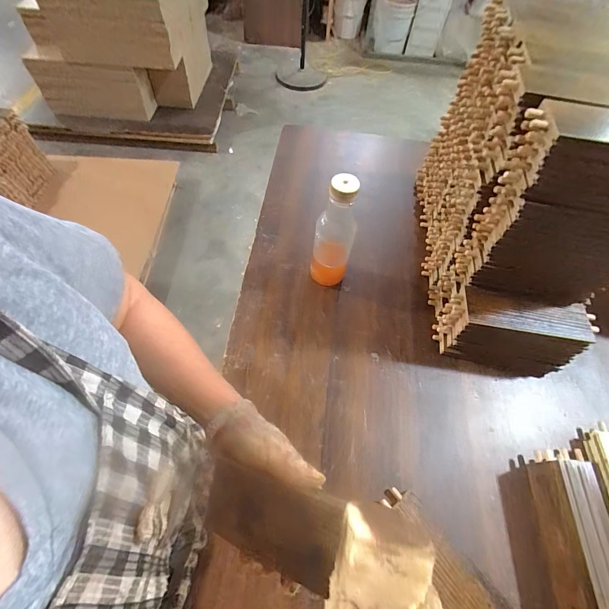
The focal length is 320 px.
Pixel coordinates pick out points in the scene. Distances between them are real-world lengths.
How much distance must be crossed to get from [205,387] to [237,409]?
45 mm

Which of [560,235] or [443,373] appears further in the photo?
[443,373]

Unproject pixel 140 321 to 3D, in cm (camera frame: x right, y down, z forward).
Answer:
(-18.5, 1.9, 36.6)

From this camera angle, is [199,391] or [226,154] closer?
[199,391]

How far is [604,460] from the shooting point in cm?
43.7

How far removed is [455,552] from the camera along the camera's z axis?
1.283ft

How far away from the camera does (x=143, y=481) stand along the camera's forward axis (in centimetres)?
22.6

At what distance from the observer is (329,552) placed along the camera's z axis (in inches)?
9.53

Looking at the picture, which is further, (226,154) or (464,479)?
(226,154)

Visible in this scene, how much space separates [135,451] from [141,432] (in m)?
0.015

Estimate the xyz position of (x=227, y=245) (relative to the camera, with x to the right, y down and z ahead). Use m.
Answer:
(-0.397, -0.304, 1.669)

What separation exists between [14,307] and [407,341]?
0.501 metres

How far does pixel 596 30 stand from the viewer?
0.400 meters

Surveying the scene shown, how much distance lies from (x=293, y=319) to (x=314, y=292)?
2.60 inches

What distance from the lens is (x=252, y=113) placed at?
6.872 feet

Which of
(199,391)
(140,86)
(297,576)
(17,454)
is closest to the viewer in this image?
(17,454)

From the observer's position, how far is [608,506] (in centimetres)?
41.9

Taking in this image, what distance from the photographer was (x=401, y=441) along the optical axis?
0.468 meters

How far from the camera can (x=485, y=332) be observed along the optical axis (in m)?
0.469

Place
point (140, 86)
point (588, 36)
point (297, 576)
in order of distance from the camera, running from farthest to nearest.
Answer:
1. point (140, 86)
2. point (588, 36)
3. point (297, 576)

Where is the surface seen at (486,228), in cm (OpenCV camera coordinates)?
(24.1, -10.1, 43.1)

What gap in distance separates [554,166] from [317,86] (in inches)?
90.37

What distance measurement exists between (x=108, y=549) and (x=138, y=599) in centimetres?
5.6
